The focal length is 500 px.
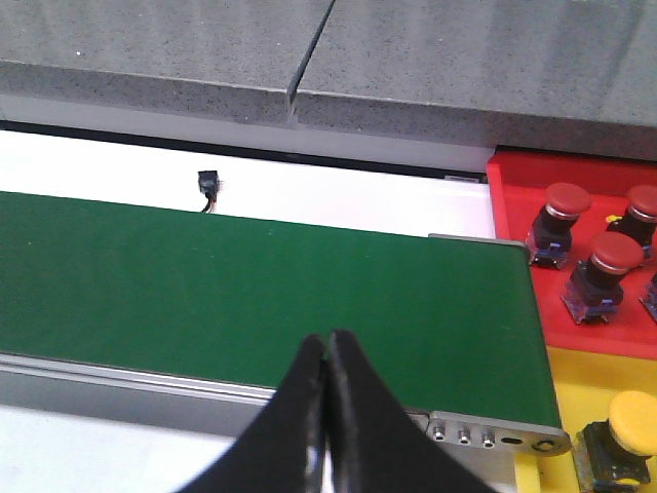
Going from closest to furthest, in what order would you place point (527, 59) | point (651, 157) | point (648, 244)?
point (648, 244) < point (651, 157) < point (527, 59)

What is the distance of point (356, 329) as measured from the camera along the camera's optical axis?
13.42 inches

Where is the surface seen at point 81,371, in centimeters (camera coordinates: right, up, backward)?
(-15.3, -8.6, -32.0)

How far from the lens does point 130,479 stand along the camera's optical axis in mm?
335

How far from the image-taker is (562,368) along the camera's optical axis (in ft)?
1.258

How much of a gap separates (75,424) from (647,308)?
1.530 feet

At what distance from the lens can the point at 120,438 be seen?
0.356 metres

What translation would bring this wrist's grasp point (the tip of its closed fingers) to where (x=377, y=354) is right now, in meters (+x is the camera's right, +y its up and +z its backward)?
(0.031, -0.046, -0.210)

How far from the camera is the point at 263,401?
311mm

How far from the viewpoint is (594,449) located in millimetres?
317

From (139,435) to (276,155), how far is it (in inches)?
13.69

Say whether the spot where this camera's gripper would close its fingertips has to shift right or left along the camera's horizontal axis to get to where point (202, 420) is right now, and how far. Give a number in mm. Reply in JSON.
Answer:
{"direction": "left", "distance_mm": 86}

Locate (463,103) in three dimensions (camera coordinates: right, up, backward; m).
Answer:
(0.138, 0.132, -0.508)

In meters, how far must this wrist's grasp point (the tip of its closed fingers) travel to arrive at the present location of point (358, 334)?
0.225

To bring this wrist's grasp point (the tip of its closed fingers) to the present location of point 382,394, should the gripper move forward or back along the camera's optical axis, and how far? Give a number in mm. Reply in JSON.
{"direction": "back", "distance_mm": 31}

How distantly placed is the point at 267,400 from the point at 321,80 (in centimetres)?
35.1

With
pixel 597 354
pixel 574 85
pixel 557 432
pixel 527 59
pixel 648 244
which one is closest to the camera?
pixel 557 432

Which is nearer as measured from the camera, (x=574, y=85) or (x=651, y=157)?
(x=651, y=157)

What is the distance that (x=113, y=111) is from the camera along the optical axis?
580 millimetres

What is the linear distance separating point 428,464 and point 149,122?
59.5 centimetres

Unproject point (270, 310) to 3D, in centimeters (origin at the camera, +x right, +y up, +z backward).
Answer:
(-3.8, -5.3, -35.0)

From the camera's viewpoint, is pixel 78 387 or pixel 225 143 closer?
pixel 78 387

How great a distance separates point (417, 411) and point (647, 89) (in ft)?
1.479

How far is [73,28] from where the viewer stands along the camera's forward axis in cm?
62.4

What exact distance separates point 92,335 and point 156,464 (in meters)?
0.097

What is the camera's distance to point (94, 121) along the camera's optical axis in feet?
1.988
